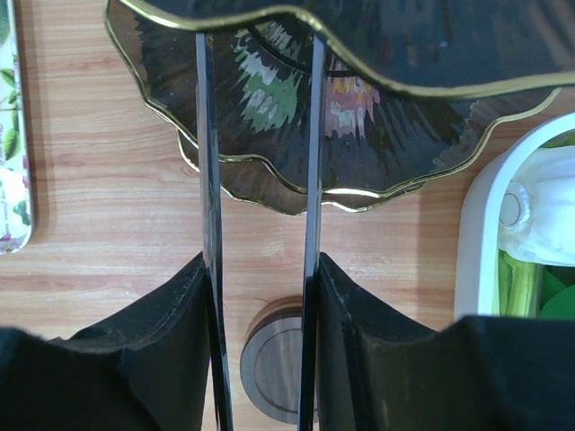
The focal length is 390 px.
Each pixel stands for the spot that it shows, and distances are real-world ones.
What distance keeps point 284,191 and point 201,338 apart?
0.168 metres

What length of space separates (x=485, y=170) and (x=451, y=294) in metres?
0.109

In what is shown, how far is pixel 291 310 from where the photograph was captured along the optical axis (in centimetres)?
29.5

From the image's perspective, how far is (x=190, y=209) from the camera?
303 mm

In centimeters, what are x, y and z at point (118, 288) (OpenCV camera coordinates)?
(-14.1, 6.1, 31.1)

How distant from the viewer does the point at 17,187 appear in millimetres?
294

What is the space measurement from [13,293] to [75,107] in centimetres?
16.6

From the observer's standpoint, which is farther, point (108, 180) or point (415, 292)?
point (415, 292)

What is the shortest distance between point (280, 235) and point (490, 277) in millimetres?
147

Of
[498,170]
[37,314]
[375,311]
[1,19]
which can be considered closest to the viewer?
[375,311]

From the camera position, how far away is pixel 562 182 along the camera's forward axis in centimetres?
21.2

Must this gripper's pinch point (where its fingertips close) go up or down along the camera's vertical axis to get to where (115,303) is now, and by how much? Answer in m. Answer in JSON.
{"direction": "down", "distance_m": 0.057}

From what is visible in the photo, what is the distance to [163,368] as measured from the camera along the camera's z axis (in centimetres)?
7.1

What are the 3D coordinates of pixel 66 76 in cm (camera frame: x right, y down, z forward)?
(-17.1, -10.8, 28.5)

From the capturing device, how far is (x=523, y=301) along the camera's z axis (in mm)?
287

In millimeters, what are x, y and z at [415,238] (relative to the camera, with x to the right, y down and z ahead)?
(101, 18, 312)

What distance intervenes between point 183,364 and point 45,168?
277 millimetres

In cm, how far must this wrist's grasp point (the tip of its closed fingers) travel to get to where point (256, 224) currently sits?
15.9

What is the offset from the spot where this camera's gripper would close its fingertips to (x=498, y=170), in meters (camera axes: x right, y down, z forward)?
(0.137, -0.043, 0.080)

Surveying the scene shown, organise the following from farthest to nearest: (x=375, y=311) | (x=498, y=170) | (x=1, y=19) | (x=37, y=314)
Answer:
(x=37, y=314) > (x=1, y=19) > (x=498, y=170) > (x=375, y=311)

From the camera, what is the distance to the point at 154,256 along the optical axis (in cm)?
30.8

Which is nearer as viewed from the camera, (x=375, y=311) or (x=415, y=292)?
(x=375, y=311)

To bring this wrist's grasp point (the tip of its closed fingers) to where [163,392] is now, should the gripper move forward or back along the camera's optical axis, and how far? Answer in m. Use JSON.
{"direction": "back", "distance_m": 0.078}

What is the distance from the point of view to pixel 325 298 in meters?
0.101

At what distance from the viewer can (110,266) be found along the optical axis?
1.012 ft

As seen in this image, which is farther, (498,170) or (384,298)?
(384,298)

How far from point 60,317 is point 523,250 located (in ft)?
1.138
